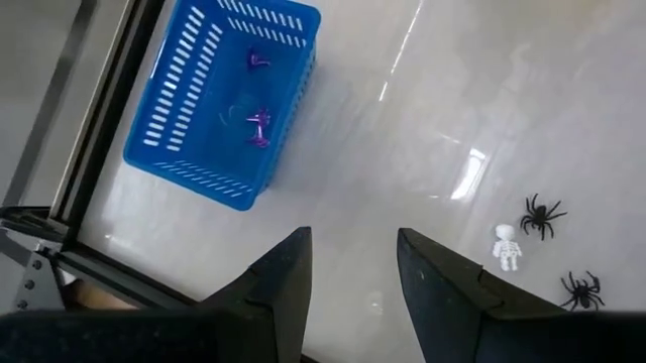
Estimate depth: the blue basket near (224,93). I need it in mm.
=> Somewhere near 294 millimeters.
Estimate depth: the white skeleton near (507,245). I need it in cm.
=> It's about 25.2 centimeters away.
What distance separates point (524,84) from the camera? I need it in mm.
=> Roughly 254 millimeters.
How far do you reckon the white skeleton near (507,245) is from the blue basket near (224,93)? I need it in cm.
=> Straight line: 26.9 centimeters.
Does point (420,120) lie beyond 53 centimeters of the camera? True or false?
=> False.
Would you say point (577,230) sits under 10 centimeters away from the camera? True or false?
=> False.
